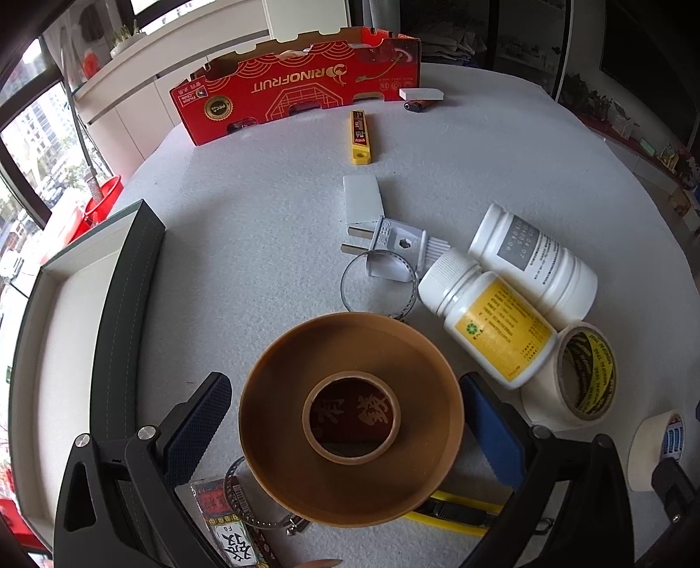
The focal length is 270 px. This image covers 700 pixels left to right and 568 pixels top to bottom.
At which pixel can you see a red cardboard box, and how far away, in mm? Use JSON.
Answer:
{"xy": [298, 83], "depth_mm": 225}

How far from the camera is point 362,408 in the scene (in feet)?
0.333

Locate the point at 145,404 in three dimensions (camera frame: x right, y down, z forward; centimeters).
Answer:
(-11.6, 6.2, 11.7)

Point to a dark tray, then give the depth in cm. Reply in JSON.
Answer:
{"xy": [127, 297], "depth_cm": 12.8}

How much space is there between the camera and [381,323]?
0.103 meters

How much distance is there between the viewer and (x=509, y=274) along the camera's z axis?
0.106 m

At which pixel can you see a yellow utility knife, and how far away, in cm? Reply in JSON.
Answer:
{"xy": [361, 138], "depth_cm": 20.0}

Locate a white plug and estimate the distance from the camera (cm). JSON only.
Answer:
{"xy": [394, 238], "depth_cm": 13.2}

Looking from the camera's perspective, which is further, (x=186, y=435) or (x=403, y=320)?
(x=403, y=320)

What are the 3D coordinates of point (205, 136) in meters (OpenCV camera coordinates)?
(-0.167, -0.198, 0.252)

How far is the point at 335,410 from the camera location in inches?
4.01

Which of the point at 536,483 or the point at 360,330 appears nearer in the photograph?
the point at 536,483

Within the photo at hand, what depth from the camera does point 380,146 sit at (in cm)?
20.7

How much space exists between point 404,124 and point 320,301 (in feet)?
0.696

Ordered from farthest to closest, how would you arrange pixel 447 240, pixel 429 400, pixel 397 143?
pixel 397 143
pixel 447 240
pixel 429 400

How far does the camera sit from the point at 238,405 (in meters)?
0.117

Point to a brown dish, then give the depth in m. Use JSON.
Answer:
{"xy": [350, 420], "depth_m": 0.100}

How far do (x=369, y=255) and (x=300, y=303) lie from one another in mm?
43

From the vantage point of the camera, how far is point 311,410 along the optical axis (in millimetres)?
88

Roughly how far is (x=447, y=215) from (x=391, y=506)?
16.3cm

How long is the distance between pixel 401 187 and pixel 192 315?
0.533ft

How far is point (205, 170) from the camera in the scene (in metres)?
0.223
